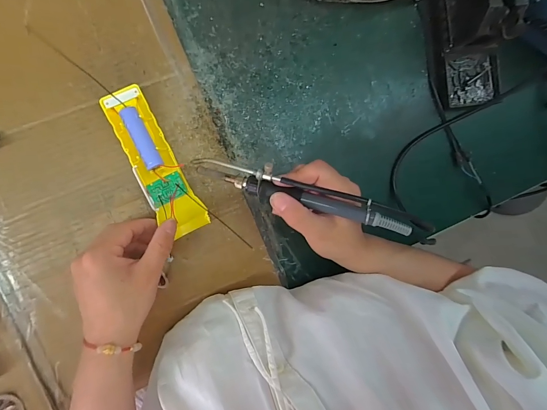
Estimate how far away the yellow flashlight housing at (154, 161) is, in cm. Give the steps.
Edges: (113, 92), (191, 231)
Real span across the line of sight ≈ 16.4 cm
Apparent span = √((191 − 113)² + (231 − 92)²) = 159 px
Focal length ≈ 310 px
Distance = focal length × real span / apparent span = 310 × 16.4 / 159 = 32.0 cm
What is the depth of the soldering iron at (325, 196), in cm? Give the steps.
Edges: (193, 161), (427, 235)
Real span across the line of sight ≈ 21.6 cm
Apparent span = √((427 − 193)² + (235 − 161)²) = 245 px
Distance = focal length × real span / apparent span = 310 × 21.6 / 245 = 27.3 cm
